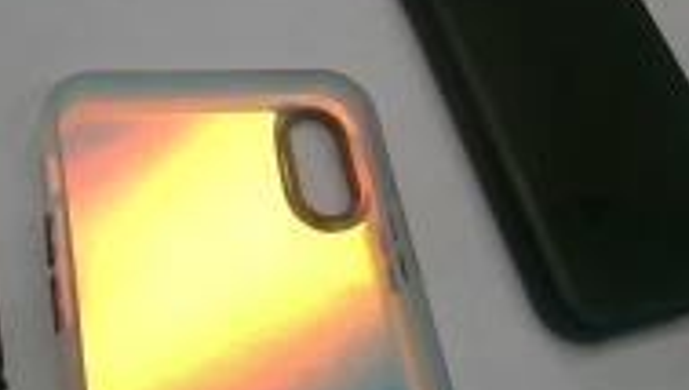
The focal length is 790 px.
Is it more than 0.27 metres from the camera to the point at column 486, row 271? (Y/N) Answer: N.
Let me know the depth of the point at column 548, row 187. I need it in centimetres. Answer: 19.3 centimetres.
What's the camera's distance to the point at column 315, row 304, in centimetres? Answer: 16.7 centimetres.
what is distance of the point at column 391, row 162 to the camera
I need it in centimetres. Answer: 19.2 centimetres.
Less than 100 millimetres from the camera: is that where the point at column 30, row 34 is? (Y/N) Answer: N.
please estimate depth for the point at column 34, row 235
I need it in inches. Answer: 6.1 inches.
